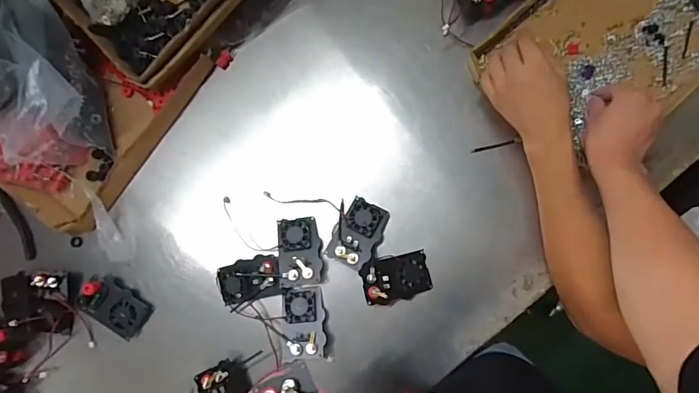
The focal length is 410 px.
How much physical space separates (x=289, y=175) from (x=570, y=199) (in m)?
0.361

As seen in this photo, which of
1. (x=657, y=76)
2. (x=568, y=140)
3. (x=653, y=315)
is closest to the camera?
(x=653, y=315)

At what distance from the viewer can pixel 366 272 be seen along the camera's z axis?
534 millimetres

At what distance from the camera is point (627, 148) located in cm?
43.6

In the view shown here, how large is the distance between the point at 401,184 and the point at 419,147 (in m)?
0.057

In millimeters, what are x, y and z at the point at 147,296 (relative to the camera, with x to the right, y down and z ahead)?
(-283, 139, 578)

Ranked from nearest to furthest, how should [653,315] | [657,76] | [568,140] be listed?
[653,315], [568,140], [657,76]

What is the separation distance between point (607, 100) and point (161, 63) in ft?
1.842

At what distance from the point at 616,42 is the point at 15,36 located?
0.772 meters

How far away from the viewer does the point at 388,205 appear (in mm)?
565

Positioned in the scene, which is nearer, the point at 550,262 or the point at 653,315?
the point at 653,315

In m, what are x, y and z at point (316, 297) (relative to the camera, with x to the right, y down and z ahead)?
(-0.044, 0.135, 0.554)

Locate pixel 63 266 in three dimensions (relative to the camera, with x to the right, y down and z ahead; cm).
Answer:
(-40.5, 9.9, 58.3)

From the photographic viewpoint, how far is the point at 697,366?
247mm

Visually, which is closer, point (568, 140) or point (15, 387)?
point (568, 140)

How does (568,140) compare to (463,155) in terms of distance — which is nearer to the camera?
(568,140)

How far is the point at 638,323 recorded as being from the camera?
1.119 feet

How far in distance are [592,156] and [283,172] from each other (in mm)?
387

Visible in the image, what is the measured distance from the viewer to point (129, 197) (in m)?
0.586

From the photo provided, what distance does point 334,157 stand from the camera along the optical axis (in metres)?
0.575

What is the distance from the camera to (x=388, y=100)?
1.876 feet

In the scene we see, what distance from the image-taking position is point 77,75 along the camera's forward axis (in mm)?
543

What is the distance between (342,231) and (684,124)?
1.536 feet
